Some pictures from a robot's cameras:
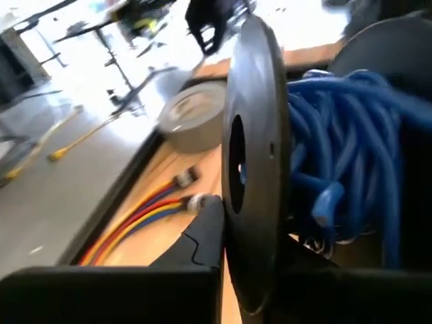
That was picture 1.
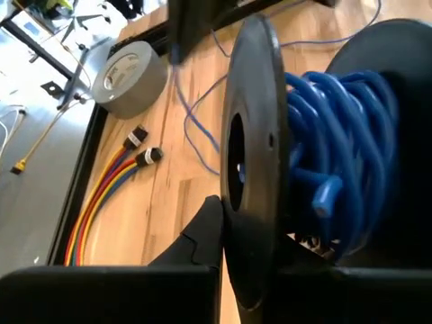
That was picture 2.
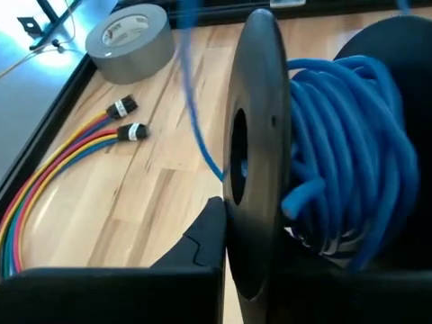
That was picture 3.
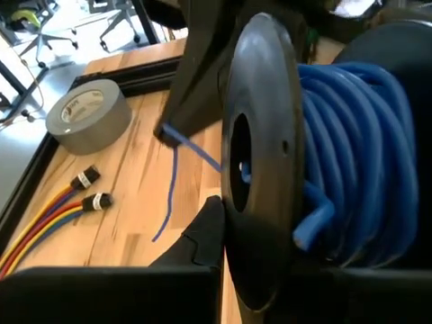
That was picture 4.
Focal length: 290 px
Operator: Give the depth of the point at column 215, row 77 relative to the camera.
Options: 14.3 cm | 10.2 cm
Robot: 14.3 cm
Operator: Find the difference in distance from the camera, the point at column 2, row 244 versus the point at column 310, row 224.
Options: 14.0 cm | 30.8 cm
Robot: 30.8 cm
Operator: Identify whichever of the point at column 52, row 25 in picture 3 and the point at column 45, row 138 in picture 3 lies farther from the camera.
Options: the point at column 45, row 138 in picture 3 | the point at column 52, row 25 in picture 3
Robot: the point at column 52, row 25 in picture 3
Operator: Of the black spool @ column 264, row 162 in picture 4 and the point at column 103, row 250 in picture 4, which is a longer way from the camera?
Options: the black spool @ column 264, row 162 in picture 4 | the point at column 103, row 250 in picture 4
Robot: the point at column 103, row 250 in picture 4
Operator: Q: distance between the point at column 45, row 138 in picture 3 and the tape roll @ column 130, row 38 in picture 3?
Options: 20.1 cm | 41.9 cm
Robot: 20.1 cm
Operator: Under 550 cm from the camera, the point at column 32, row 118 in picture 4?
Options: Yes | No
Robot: Yes
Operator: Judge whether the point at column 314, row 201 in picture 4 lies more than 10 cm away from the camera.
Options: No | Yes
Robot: No
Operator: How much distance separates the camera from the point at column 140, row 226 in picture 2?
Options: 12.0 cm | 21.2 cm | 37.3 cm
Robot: 37.3 cm
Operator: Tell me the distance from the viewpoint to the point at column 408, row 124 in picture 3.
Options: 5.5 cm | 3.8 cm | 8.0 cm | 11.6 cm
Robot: 8.0 cm
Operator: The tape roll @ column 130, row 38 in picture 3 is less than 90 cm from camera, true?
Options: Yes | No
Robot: Yes
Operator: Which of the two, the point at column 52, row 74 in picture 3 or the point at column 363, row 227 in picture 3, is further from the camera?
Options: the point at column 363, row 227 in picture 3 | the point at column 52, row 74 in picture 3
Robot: the point at column 52, row 74 in picture 3
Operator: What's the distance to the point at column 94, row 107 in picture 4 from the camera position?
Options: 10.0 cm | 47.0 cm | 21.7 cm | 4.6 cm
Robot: 47.0 cm
